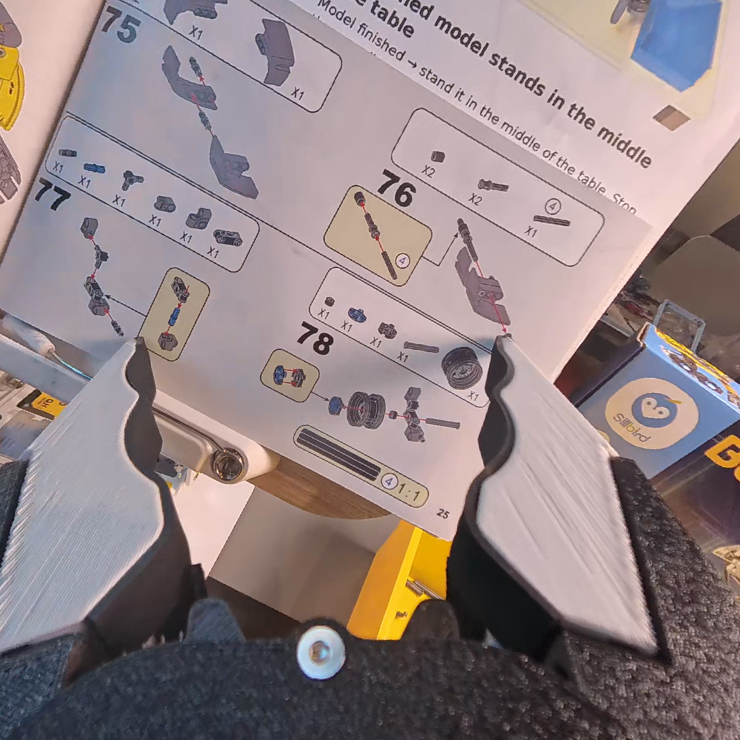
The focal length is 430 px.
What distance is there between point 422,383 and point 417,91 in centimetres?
9.3

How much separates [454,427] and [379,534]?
23.5 centimetres

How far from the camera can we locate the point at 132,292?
0.139 metres

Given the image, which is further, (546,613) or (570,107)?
(570,107)

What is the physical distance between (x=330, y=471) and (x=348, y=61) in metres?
0.134

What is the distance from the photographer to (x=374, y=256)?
143mm

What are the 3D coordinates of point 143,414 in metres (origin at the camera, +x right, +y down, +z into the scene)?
(-0.052, 0.010, 0.092)

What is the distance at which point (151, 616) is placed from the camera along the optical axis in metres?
0.064

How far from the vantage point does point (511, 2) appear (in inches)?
5.39

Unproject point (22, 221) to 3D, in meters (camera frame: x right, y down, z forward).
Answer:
(-0.116, -0.049, 0.132)

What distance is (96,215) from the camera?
13.4cm

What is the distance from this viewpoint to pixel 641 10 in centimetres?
14.0

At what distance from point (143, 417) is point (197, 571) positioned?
0.673 feet

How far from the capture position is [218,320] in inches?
5.64

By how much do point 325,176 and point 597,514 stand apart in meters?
0.120

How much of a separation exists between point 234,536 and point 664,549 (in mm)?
276

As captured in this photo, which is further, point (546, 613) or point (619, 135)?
point (619, 135)

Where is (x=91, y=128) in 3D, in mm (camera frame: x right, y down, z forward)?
(-90, -77, 131)

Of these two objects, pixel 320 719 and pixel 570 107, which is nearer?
pixel 320 719

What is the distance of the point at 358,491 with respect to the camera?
154 millimetres

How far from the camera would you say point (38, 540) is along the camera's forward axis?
63 millimetres
